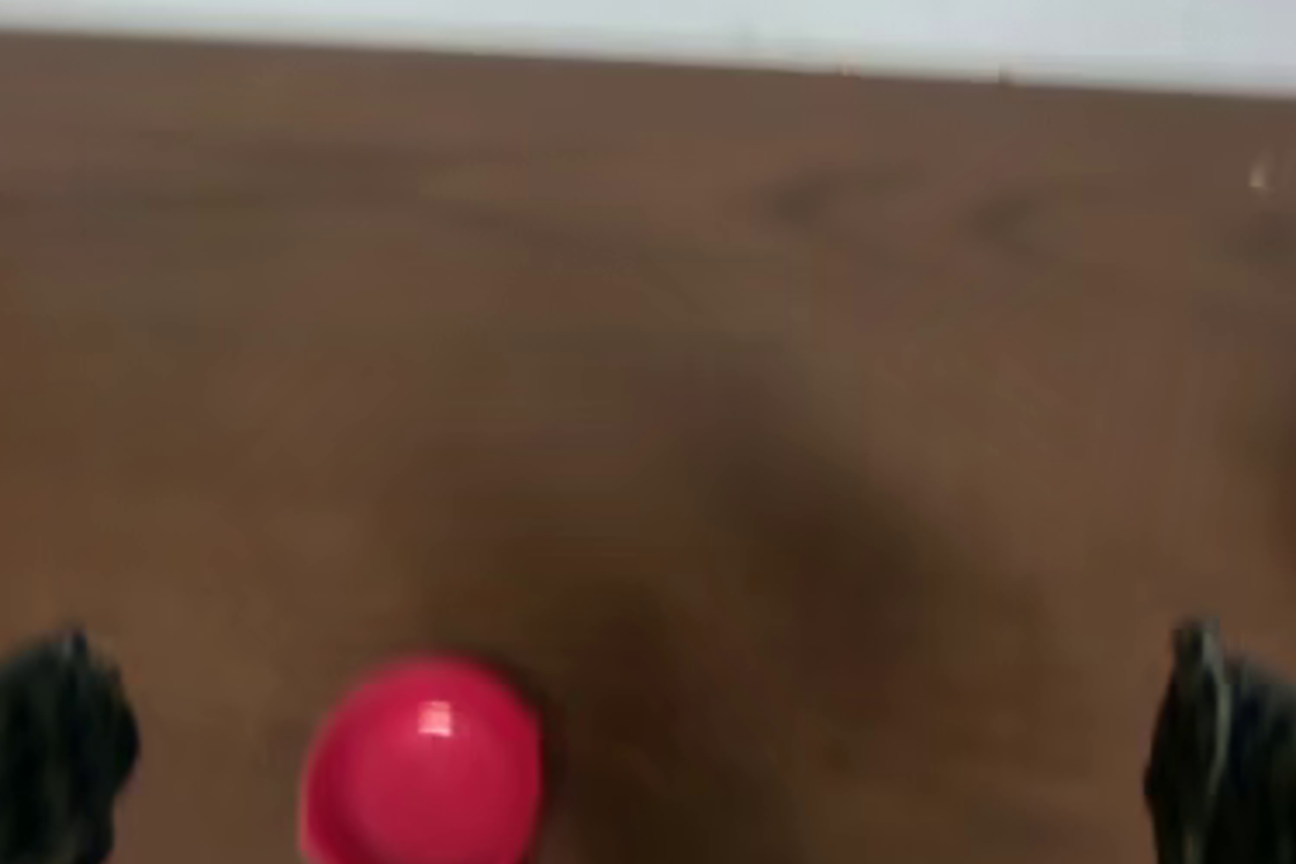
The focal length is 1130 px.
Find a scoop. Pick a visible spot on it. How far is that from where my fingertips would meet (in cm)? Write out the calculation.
Where the fingertips would meet: pixel (637, 710), depth: about 9.5 cm
Scoop: pixel (419, 779), depth: about 32.1 cm
Forward = object depth - fingertip depth = 32.1 - 9.5 = 22.6 cm
Right of the fingertips: about -6.5 cm
Down from the fingertips: about 10.0 cm
Distance = sqrt(forward^2 + right^2 + down^2) = sqrt(22.6^2 + (-6.5)^2 + 10.0^2) = 25.6 cm
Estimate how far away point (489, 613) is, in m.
0.37
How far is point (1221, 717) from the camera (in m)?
0.09
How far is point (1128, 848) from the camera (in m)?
0.31
